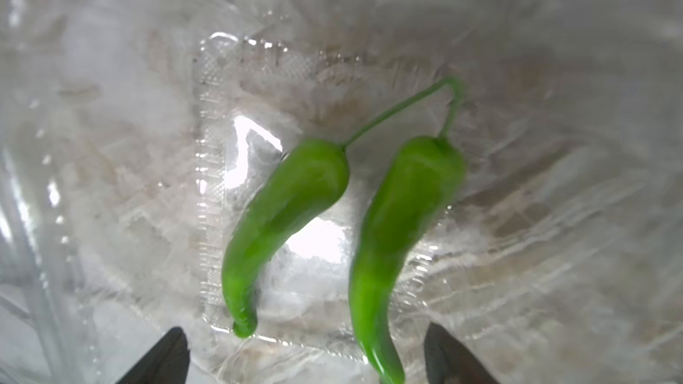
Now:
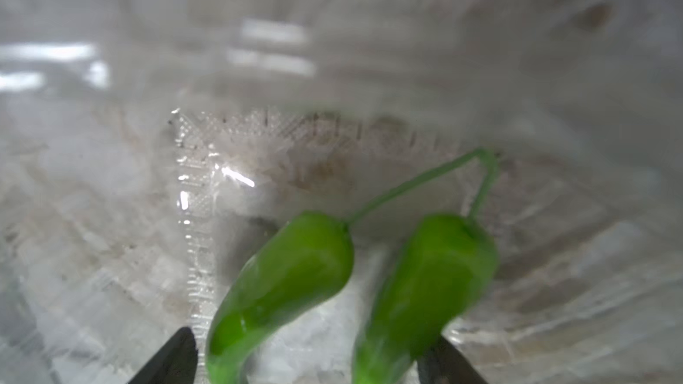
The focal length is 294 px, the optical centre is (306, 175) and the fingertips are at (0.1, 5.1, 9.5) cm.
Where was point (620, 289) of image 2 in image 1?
[577, 210]
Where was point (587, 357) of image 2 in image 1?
[550, 274]
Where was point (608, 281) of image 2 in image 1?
[566, 204]
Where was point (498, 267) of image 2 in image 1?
[477, 193]
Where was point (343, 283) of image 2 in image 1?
[340, 193]
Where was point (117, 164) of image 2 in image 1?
[160, 104]
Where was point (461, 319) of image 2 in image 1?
[447, 243]
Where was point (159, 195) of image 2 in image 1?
[194, 134]
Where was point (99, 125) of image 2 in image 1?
[148, 69]
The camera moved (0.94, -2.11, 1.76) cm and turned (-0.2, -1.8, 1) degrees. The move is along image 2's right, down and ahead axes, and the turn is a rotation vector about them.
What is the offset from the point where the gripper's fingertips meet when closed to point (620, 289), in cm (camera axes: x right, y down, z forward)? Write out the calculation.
Match in image 1: (577, 210)
Lens distortion: small
Without the rotation = (577, 210) rotated by (0.2, 1.8, -1) degrees = (595, 205)
Parallax in y = 205 - 289 = -84 px
Pixels from centre = 205 - 175 = 30 px
Depth = (focal length * move down - pixels from centre * move ahead) / parallax = (294 * (-2.11) - 30 * 1.76) / (-84) = (-620.34 - 52.8) / (-84) = -673.14 / (-84) = 8.0 cm
Right of the camera: about 8.6 cm
Down from the camera: about 2.9 cm
From the fingertips = (right, down, depth) - fingertips = (8.6, 2.9, 8.0) - (0.1, 5.1, 9.5) = (8.5, -2.2, -1.5) cm
Between the fingers? no
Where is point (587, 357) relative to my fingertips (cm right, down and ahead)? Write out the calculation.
Match in image 1: (550, 274)
Lens distortion: small
Without the rotation = (550, 274) rotated by (0.2, 1.8, -1) degrees = (567, 271)
Parallax in y = 271 - 357 = -86 px
Pixels from centre = 271 - 175 = 96 px
Depth = (focal length * move down - pixels from centre * move ahead) / parallax = (294 * (-2.11) - 96 * 1.76) / (-86) = (-620.34 - 168.96) / (-86) = -789.3 / (-86) = 9.2 cm
Right of the camera: about 8.8 cm
Down from the camera: about 5.3 cm
From the fingertips = (right, down, depth) - fingertips = (8.8, 5.3, 9.2) - (0.1, 5.1, 9.5) = (8.7, 0.2, -0.3) cm
Between the fingers? no
